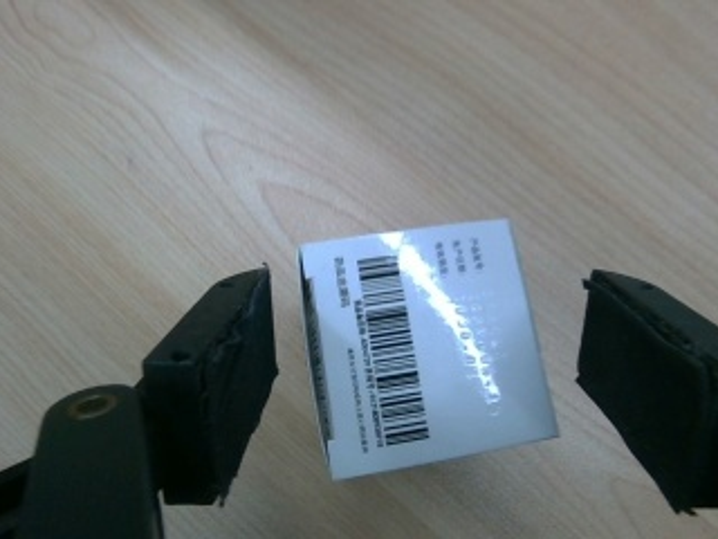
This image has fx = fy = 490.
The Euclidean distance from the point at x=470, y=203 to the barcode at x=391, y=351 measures 8.2cm.
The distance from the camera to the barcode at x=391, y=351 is 10.5cm.
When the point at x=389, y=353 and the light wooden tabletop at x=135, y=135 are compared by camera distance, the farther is the light wooden tabletop at x=135, y=135.
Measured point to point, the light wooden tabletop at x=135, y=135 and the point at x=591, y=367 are 15.6cm apart.
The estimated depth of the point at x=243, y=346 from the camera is 8.2cm.
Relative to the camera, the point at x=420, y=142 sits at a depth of 17.3cm.
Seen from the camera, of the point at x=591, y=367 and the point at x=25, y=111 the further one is the point at x=25, y=111.
